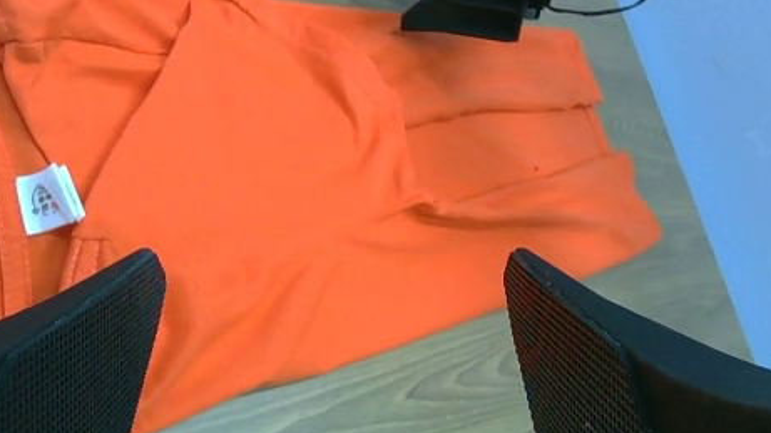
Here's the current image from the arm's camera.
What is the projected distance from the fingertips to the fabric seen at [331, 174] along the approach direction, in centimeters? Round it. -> Approx. 17 cm.
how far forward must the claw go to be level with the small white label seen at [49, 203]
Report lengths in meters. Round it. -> About 0.08 m.
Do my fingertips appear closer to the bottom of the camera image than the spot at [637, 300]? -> No.
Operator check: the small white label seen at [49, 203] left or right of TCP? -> Going by the photo, left.
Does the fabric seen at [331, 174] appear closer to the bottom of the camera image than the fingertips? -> No.
